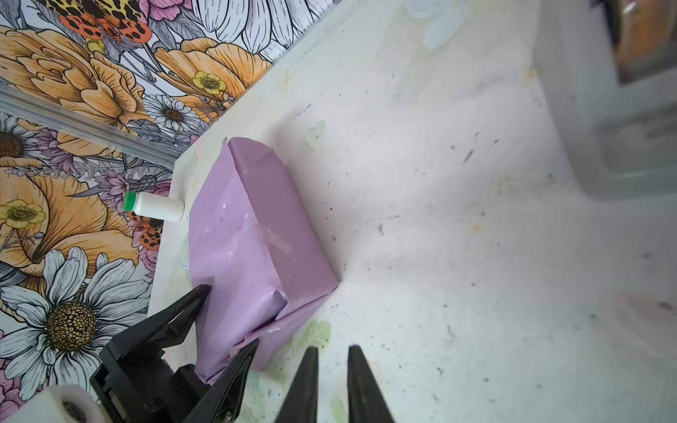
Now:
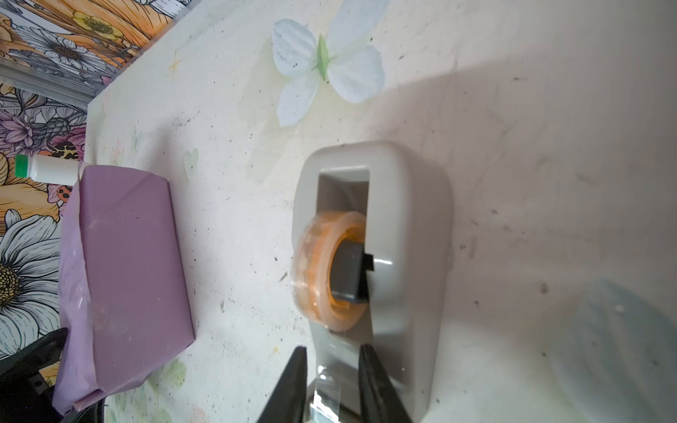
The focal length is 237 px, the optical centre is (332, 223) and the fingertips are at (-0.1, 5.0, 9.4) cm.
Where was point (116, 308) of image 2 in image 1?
[279, 232]
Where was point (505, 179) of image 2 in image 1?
out of view
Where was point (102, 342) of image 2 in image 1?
[275, 253]
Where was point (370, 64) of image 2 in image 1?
out of view
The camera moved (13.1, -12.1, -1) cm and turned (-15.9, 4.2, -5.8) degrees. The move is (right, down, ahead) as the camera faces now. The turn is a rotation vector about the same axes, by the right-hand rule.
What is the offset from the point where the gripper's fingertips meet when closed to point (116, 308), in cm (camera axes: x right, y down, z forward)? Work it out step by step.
In image 1: (279, 232)
Lens distortion: small
With the camera's turn undone = (279, 232) rotated by (15.9, -4.2, 5.8) degrees = (261, 158)
Disparity in y = 158 - 308 = -150 px
Pixels from centre = 158 - 223 = -65 px
Depth = (focal length × move down - pixels from centre × move ahead) / disparity = (237 × (-12.1) - (-65) × (-1)) / (-150) = (-2867.7 - 65) / (-150) = -2932.7 / (-150) = 19.6 cm
Right of the camera ≈ -17.8 cm
Down from the camera ≈ 6.5 cm
From the fingertips = (right, down, depth) - fingertips = (-17.8, 6.5, 19.6) - (-0.1, 5.0, 9.4) = (-17.7, 1.5, 10.2) cm
Would closing now pinch that exact spot? no
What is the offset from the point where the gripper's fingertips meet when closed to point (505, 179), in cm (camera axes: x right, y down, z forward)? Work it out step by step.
In image 1: out of view, so can't triangulate
Estimated depth ≈ 9.8 cm
Right of the camera = (x - centre x) × depth / focal length = (505 - 332) × 9.8 / 237 = 7.2 cm
Down from the camera = (y - centre y) × depth / focal length = (179 - 223) × 9.8 / 237 = -1.8 cm
From the fingertips = (right, down, depth) - fingertips = (7.2, -1.8, 9.8) - (-0.1, 5.0, 9.4) = (7.3, -6.8, 0.4) cm
Would closing now pinch that exact spot? no
